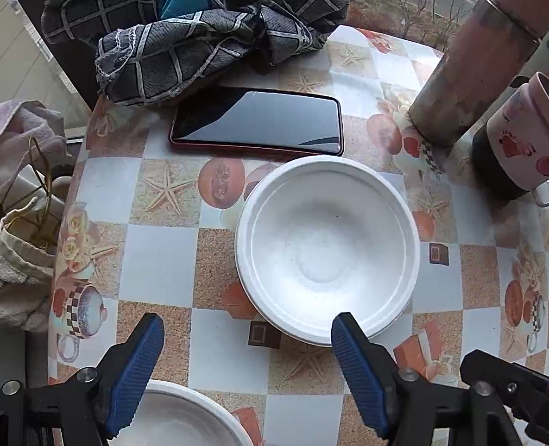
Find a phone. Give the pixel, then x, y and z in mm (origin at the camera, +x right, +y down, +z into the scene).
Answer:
(258, 119), at (-14, -100, 263)

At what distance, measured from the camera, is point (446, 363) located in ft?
0.70

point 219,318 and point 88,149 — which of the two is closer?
point 219,318

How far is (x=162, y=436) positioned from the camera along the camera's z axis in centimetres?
17.5

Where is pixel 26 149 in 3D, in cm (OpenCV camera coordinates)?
(-35.9, -11.9, 29.2)

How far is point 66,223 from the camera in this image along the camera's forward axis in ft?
0.73

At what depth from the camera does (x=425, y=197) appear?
263 mm

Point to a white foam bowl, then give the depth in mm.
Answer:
(327, 248), 238 mm

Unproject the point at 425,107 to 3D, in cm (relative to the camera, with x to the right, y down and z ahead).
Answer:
(16.9, -12.9, 26.5)

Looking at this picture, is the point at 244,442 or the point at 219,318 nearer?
the point at 244,442

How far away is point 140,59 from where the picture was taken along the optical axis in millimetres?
195

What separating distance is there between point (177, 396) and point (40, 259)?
28.0 centimetres

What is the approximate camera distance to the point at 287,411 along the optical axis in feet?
0.64

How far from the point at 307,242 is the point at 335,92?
0.18 metres

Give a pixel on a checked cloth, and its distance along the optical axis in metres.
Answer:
[189,25], 0.197 metres

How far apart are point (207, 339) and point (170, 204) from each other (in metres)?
0.12

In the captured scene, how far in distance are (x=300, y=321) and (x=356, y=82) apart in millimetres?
276

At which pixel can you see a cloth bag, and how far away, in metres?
(3, 260), 0.218 metres

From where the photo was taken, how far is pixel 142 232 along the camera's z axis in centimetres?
22.9

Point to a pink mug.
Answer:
(532, 136)

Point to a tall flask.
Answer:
(481, 57)

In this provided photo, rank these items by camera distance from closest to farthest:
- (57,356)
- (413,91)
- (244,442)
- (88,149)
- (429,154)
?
(244,442)
(57,356)
(88,149)
(429,154)
(413,91)

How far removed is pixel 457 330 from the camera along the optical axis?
224 mm
